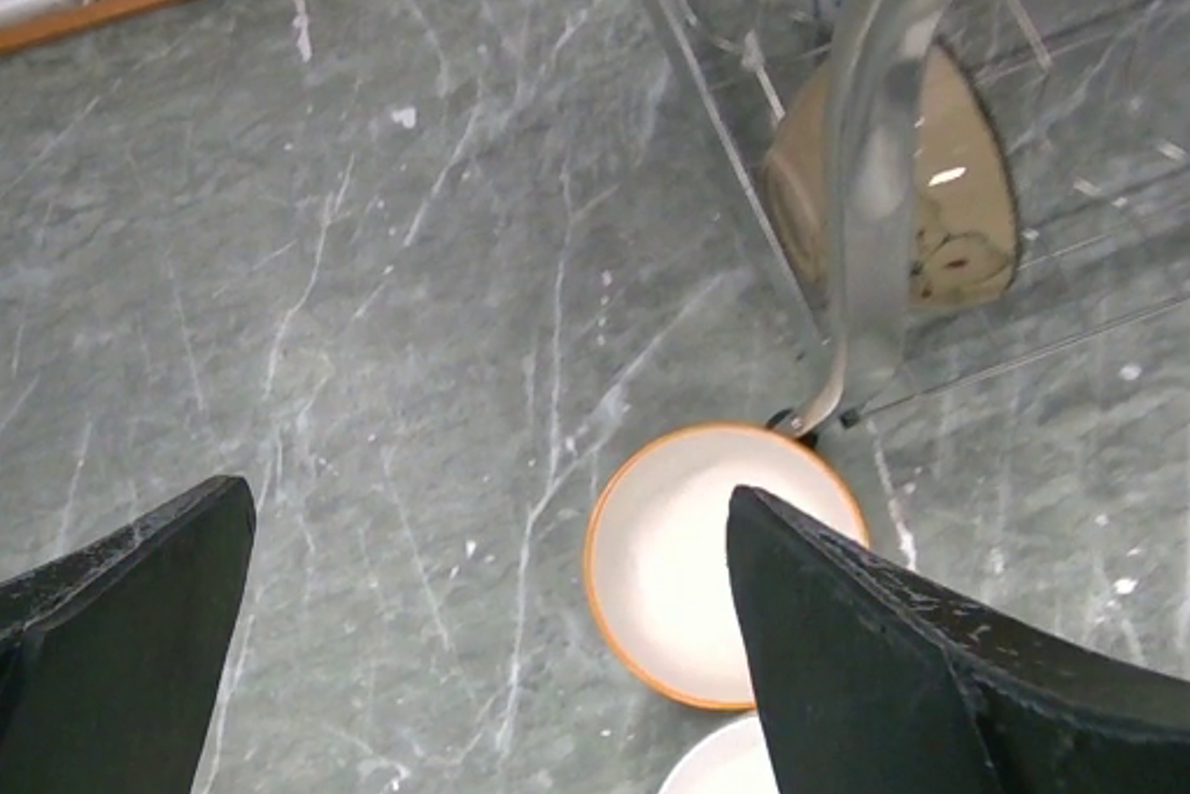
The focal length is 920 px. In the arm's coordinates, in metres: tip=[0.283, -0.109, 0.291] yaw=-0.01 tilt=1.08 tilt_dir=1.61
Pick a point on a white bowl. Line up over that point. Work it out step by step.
White bowl: pixel (653, 546)
Going straight down, the gripper lands at: (567, 552)
Offset right in the image ≈ 0.039 m
Offset up in the image ≈ 0.002 m
Image right, in the arm's axes = (cos(yaw), sin(yaw)) = (cos(-0.01), sin(-0.01)) = (1.000, -0.010)
Image up, in the arm's axes = (-sin(yaw), cos(yaw)) = (0.010, 1.000)
Move = offset right × image right + offset up × image up = 0.039 × (1.000, -0.010) + 0.002 × (0.010, 1.000) = (0.039, 0.002) m
Target = tip + move = (0.283, -0.109) + (0.039, 0.002) = (0.322, -0.107) m
Length of the move = √(0.039² + 0.002²) = 0.039 m
Already lined up (within 0.02 m)? 0.039 ≥ 0.02, so no
